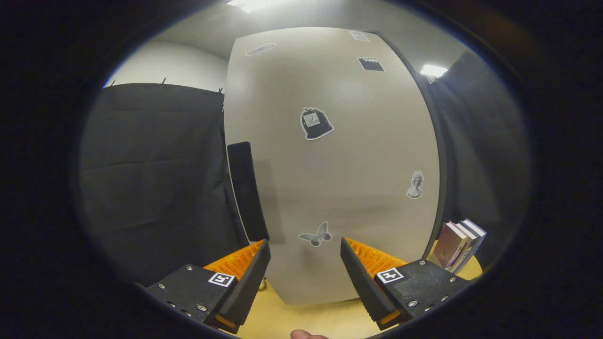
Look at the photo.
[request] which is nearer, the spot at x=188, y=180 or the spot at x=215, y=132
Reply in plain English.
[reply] the spot at x=188, y=180
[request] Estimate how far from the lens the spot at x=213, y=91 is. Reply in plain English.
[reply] Close to 90.5 centimetres.
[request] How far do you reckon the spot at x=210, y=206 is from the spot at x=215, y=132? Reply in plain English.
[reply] 59.6 centimetres or so.
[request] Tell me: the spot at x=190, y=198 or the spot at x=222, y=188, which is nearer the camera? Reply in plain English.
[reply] The spot at x=190, y=198 is nearer the lens.
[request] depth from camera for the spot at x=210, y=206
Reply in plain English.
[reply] It's roughly 79.6 centimetres from the lens.
